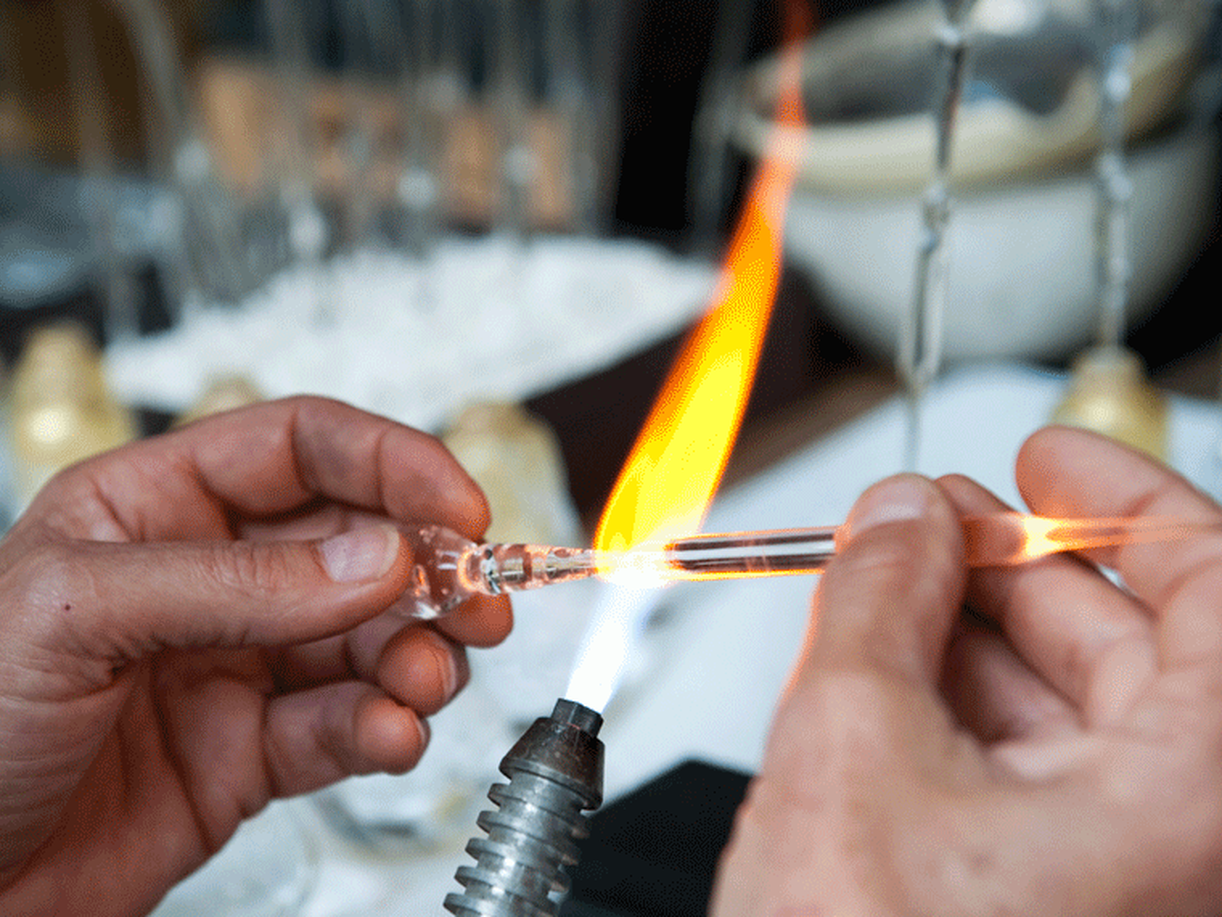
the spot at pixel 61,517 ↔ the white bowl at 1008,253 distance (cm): 58
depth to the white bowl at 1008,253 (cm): 114
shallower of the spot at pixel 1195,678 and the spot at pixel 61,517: spot at pixel 1195,678
